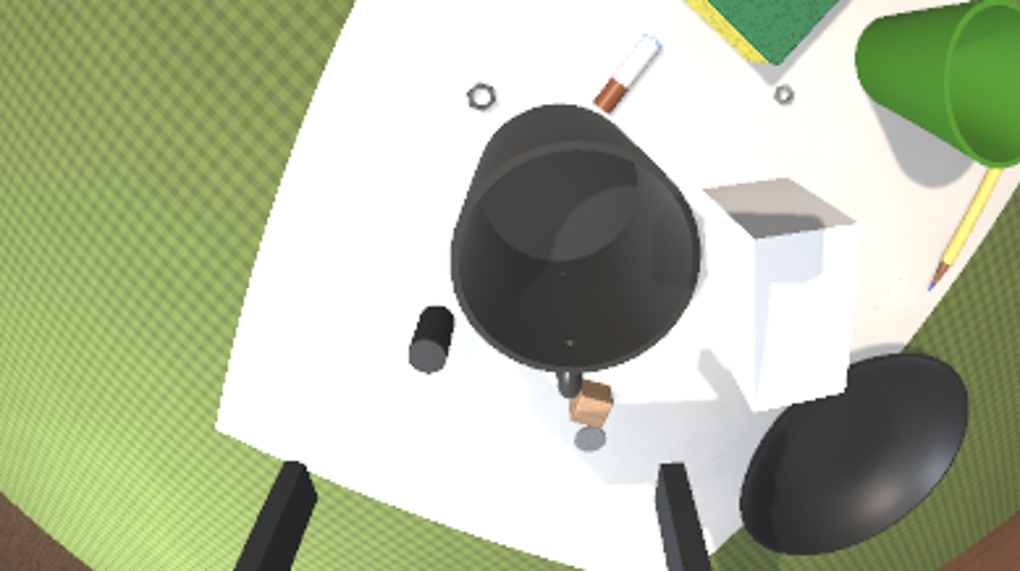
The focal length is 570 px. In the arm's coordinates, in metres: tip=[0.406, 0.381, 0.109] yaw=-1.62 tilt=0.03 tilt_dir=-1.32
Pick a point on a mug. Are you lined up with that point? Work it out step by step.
Mug: pixel (572, 244)
Going straight down, the gripper lands at: (501, 243)
Gap right in the picture ≈ 0.038 m
Gap up in the picture ≈ 0.000 m
Picture right, in the arm's axes = (cos(yaw), sin(yaw)) = (cos(-1.62), sin(-1.62)) = (-0.049, -0.999)
Picture up, in the arm's axes = (-sin(yaw), cos(yaw)) = (0.999, -0.049)
Move = gap right * picture right + gap up * picture up = 0.038 * (-0.049, -0.999) + 0.000 * (0.999, -0.049) = (-0.002, -0.038) m
New position = tip + move = (0.406, 0.381) + (-0.002, -0.038) = (0.404, 0.343) m
Distance to move = sqrt((-0.002)^2 + (-0.038)^2) = 0.038 m
Lined up (within 0.02 m)? 0.038 >= 0.02, so no
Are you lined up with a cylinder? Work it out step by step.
Cylinder: pixel (431, 339)
Going straight down, the gripper lands at: (501, 243)
Gap right in the picture ≈ -0.036 m
Gap up in the picture ≈ -0.035 m
Picture right, in the arm's axes = (cos(yaw), sin(yaw)) = (cos(-1.62), sin(-1.62)) = (-0.049, -0.999)
Picture up, in the arm's axes = (-sin(yaw), cos(yaw)) = (0.999, -0.049)
Move = gap right * picture right + gap up * picture up = -0.036 * (-0.049, -0.999) + (-0.035) * (0.999, -0.049) = (-0.033, 0.038) m
New position = tip + move = (0.406, 0.381) + (-0.033, 0.038) = (0.373, 0.419) m
Distance to move = sqrt((-0.033)^2 + 0.038^2) = 0.050 m
Lined up (within 0.02 m)? 0.050 >= 0.02, so no
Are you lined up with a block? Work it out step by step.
Block: pixel (780, 289)
Going straight down, the gripper lands at: (501, 243)
Gap right in the picture ≈ 0.124 m
Gap up in the picture ≈ 0.006 m (measured parallel to the ground, though from here the point appears below the landing spot)
Picture right, in the arm's axes = (cos(yaw), sin(yaw)) = (cos(-1.62), sin(-1.62)) = (-0.049, -0.999)
Picture up, in the arm's axes = (-sin(yaw), cos(yaw)) = (0.999, -0.049)
Move = gap right * picture right + gap up * picture up = 0.124 * (-0.049, -0.999) + 0.006 * (0.999, -0.049) = (0.000, -0.124) m
New position = tip + move = (0.406, 0.381) + (0.000, -0.124) = (0.406, 0.257) m
Distance to move = sqrt(0.000^2 + (-0.124)^2) = 0.124 m
Lined up (within 0.02 m)? 0.124 >= 0.02, so no
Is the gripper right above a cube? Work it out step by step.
Cube: pixel (591, 404)
Going straight down, the gripper lands at: (501, 243)
Gap right in the picture ≈ 0.048 m
Gap up in the picture ≈ -0.094 m
Picture right, in the arm's axes = (cos(yaw), sin(yaw)) = (cos(-1.62), sin(-1.62)) = (-0.049, -0.999)
Picture up, in the arm's axes = (-sin(yaw), cos(yaw)) = (0.999, -0.049)
Move = gap right * picture right + gap up * picture up = 0.048 * (-0.049, -0.999) + (-0.094) * (0.999, -0.049) = (-0.096, -0.043) m
New position = tip + move = (0.406, 0.381) + (-0.096, -0.043) = (0.310, 0.338) m
Distance to move = sqrt((-0.096)^2 + (-0.043)^2) = 0.105 m
Lined up (within 0.02 m)? 0.105 >= 0.02, so no
